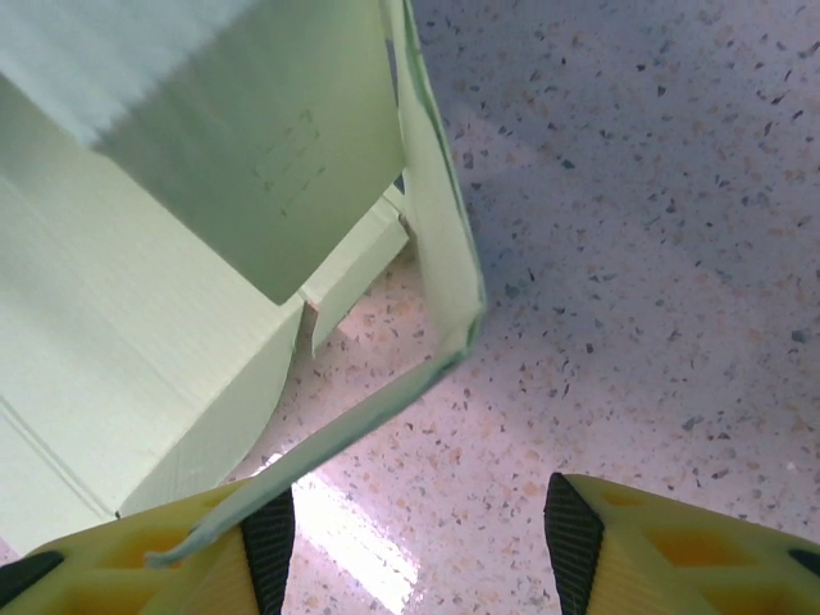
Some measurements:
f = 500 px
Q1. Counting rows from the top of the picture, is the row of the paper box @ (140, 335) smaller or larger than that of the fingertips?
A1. smaller

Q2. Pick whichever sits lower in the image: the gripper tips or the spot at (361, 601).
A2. the spot at (361, 601)

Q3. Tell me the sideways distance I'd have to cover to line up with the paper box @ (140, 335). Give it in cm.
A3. 9.3 centimeters to the left

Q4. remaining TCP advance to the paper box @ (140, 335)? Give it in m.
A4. 0.078 meters

